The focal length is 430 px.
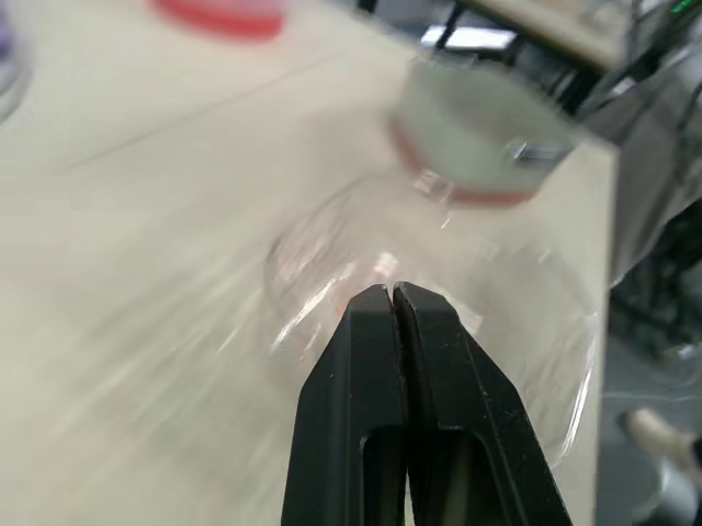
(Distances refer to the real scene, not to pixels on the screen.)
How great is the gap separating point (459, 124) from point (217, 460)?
1.002 feet

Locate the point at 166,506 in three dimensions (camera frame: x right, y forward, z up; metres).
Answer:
(-0.075, 0.170, -0.095)

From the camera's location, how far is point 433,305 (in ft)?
0.261

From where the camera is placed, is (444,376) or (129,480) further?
(129,480)

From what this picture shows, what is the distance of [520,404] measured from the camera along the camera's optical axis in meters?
0.063

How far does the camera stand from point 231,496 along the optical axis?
0.180m

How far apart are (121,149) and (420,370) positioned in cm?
31.5

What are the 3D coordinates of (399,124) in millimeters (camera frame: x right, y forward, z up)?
(44, 419, 139)

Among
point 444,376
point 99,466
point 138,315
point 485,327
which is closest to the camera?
point 444,376

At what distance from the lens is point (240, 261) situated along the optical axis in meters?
0.263

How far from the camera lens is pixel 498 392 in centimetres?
6.3

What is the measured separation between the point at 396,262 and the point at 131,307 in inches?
6.79

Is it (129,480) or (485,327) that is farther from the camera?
(485,327)

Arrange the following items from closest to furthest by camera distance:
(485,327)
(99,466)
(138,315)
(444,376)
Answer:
(444,376) → (99,466) → (138,315) → (485,327)

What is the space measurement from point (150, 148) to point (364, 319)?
0.301 meters

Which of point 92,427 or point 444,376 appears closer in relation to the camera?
point 444,376

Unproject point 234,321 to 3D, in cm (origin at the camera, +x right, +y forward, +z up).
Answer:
(-6.5, 23.5, -2.9)

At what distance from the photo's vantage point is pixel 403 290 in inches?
3.38

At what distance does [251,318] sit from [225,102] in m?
0.242

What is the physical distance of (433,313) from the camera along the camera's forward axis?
0.076 meters

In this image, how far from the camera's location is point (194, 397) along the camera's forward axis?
203mm

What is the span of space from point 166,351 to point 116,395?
0.029 m

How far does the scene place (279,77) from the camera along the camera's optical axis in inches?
18.06
